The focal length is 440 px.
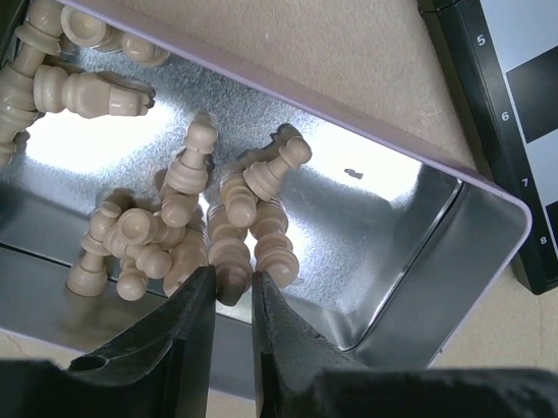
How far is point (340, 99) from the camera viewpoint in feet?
0.593

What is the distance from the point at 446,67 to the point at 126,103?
0.122 meters

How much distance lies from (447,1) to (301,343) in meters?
0.133

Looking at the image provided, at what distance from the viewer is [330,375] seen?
0.033 m

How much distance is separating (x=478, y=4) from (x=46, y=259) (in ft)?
0.666

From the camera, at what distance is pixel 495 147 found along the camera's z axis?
18.0 cm

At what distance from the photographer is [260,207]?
6.92 inches

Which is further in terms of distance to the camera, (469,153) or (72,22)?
(469,153)

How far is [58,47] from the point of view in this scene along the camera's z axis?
0.148m

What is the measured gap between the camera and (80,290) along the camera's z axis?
182 millimetres

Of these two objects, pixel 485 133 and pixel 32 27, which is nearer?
pixel 32 27

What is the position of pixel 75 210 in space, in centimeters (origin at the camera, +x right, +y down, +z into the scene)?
(-8.8, 0.0, 18.6)

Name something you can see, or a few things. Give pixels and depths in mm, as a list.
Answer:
- shiny metal tin (470, 252): 180 mm

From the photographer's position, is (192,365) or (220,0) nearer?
(192,365)

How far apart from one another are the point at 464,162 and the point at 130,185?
0.146 metres

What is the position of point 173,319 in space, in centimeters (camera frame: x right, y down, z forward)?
(-2.3, 2.4, 9.5)

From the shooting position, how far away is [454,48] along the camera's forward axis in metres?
0.163

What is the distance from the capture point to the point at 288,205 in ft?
0.644
